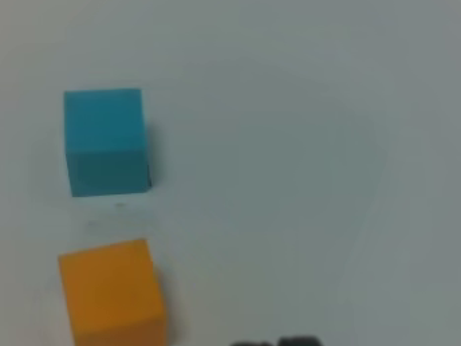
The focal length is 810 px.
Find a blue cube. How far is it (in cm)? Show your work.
Position in the image: (106, 129)
Edges: (103, 91), (109, 194)
Size in pixels = sqrt((109 - 103)^2 + (194 - 91)^2) = 103 px
Physical size ≈ 5.5 cm
Depth = focal length * physical size / size in pixels = 810 * 5.5 / 103 = 43.3 cm
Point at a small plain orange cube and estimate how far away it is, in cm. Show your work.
Position in the image: (118, 315)
Edges: (69, 314), (161, 295)
Size in pixels = sqrt((161 - 69)^2 + (314 - 295)^2) = 94 px
Physical size ≈ 4.0 cm
Depth = focal length * physical size / size in pixels = 810 * 4.0 / 94 = 34.5 cm
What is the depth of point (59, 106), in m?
0.478
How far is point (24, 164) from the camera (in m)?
0.449
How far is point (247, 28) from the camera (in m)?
0.533
